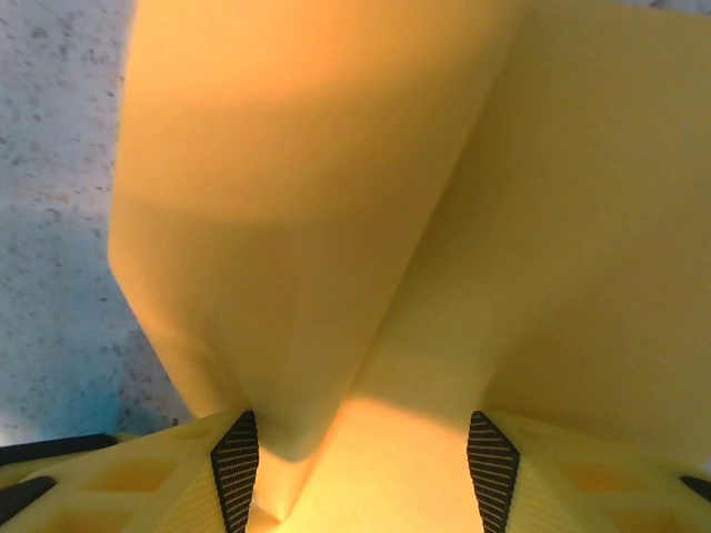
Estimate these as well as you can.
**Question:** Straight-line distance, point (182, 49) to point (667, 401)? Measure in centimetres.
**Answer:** 12.9

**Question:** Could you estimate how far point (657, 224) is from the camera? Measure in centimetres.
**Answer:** 7.5

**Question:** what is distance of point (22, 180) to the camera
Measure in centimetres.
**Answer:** 13.6

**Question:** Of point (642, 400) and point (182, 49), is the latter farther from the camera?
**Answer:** yes

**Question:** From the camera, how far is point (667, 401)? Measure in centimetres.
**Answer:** 8.0

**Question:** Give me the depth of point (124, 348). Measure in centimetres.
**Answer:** 13.3

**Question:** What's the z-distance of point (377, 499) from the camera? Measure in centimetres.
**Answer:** 10.9

